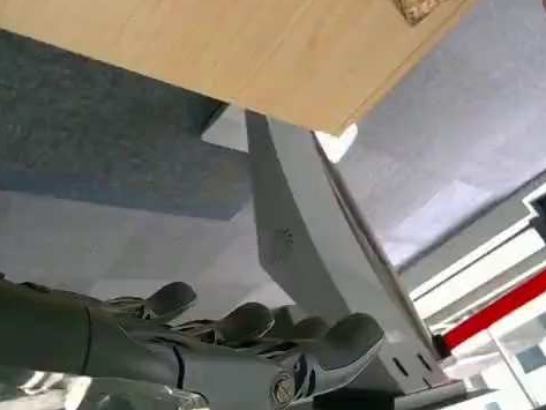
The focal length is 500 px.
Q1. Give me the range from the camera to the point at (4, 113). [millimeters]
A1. The point at (4, 113) is at a depth of 1265 mm.

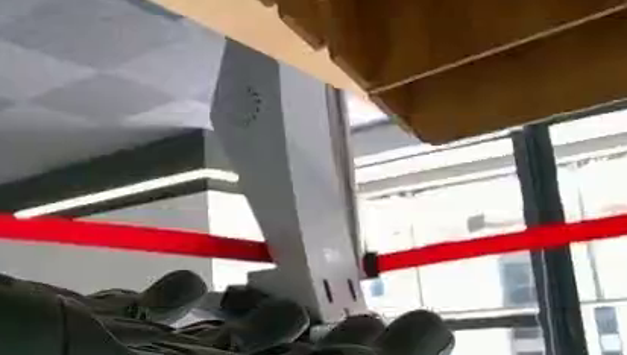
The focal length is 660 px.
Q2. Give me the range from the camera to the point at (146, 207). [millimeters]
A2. The point at (146, 207) is at a depth of 3430 mm.

